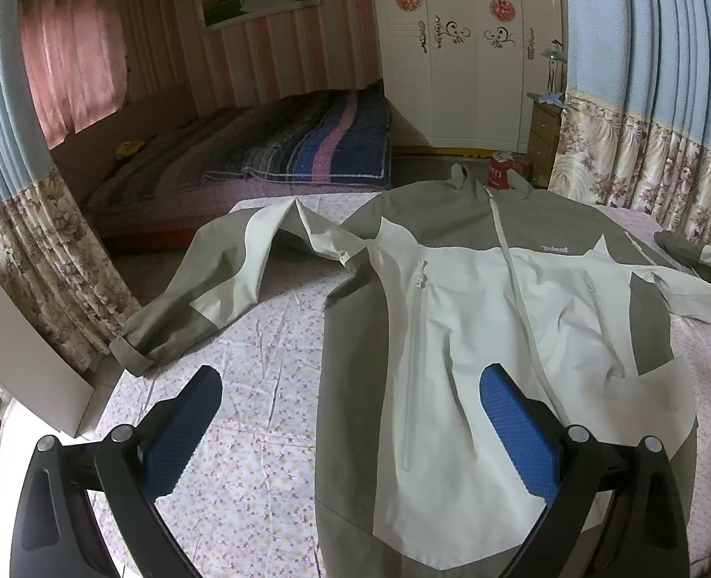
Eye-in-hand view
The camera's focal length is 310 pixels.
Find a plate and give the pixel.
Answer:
not in view
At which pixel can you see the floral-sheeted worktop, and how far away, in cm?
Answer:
(x=246, y=412), 31.0 centimeters
